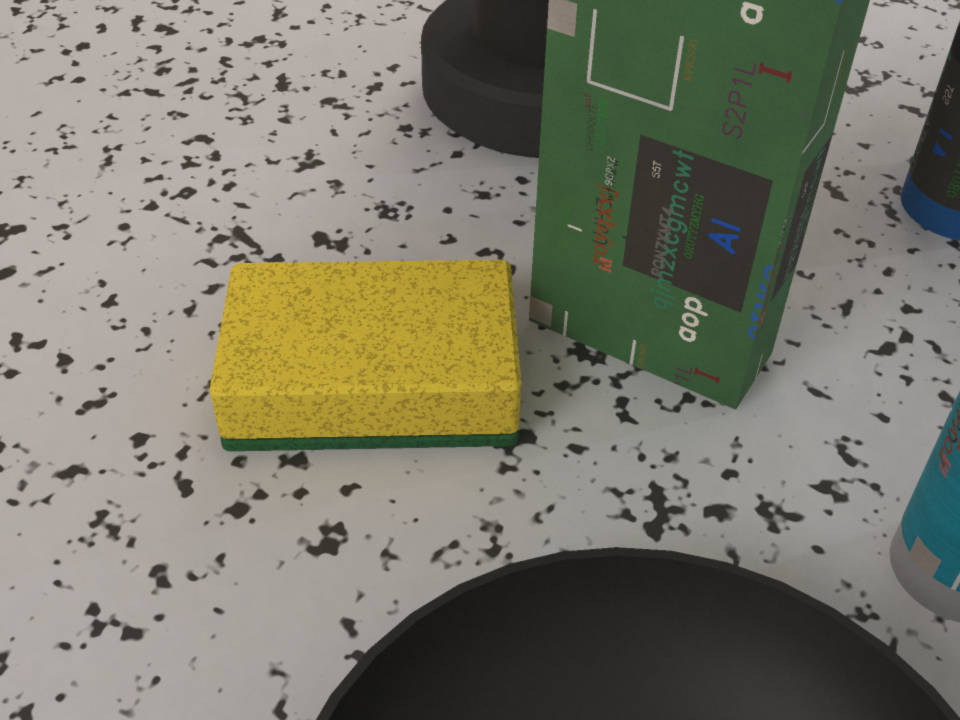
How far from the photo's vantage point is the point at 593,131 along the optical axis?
388mm

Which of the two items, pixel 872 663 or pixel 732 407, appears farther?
pixel 732 407

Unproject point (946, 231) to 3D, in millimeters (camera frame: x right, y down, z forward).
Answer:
(207, -57, 506)

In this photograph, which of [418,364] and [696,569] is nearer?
[696,569]

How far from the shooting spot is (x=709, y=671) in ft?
1.095

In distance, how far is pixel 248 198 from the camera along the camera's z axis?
0.520m

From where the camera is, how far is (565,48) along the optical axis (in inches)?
14.69

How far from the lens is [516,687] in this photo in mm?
331

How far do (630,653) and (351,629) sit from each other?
0.089 meters

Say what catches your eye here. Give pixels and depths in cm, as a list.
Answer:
- sponge (367, 356): 40.4 cm

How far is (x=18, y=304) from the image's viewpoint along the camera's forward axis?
0.468 meters

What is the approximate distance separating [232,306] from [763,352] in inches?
7.89

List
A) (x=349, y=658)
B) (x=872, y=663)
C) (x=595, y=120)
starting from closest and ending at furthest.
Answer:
(x=872, y=663) → (x=349, y=658) → (x=595, y=120)

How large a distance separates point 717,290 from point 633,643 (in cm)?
13.1

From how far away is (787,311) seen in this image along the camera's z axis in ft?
1.549

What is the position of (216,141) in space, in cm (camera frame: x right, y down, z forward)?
(-12.8, -10.6, 55.2)

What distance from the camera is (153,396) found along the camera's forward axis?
0.433 metres

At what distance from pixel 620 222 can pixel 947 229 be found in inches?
7.34
